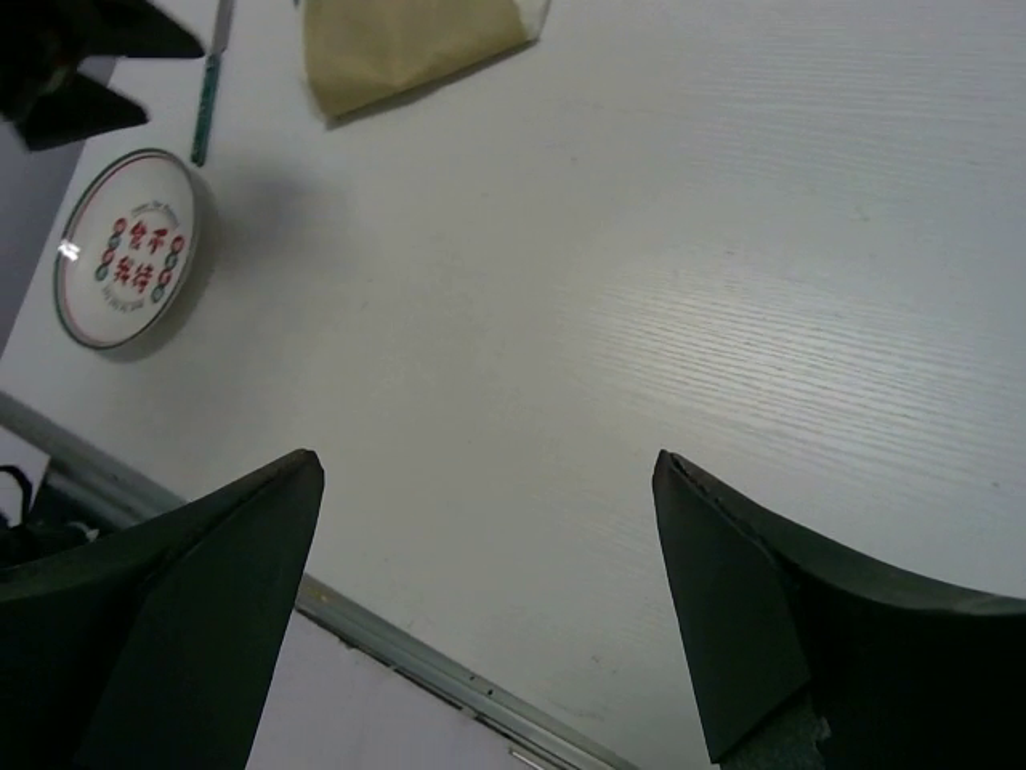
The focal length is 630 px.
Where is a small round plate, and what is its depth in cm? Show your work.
Position in the image: (125, 247)
Opposite edges: (91, 347), (162, 151)
Span in the image = √((162 − 91)² + (347 − 151)²) = 208 px
Real span ≈ 20.1 cm
Depth = focal length × real span / span in the image = 630 × 20.1 / 208 = 60.9 cm
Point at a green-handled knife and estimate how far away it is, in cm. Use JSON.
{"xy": [218, 28], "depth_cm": 62.1}
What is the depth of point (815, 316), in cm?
35.0
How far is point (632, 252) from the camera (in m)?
0.40
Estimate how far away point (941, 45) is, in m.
0.35
